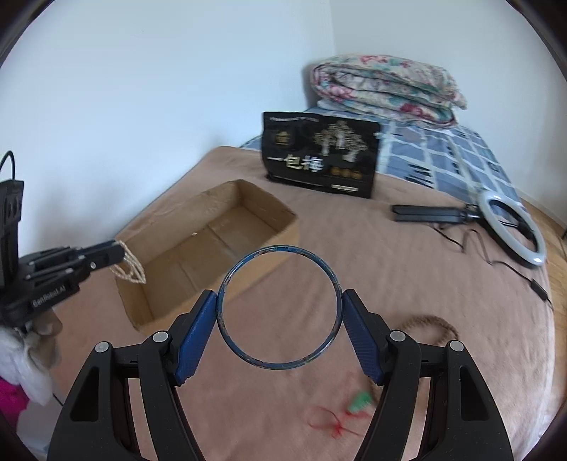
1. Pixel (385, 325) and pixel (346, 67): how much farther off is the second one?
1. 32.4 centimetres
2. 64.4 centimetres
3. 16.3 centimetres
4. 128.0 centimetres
2
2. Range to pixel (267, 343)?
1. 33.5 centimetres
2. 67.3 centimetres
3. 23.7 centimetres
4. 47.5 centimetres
3
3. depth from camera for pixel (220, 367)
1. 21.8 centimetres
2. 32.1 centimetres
1
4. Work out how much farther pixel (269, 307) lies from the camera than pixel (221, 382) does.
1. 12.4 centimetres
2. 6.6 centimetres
2
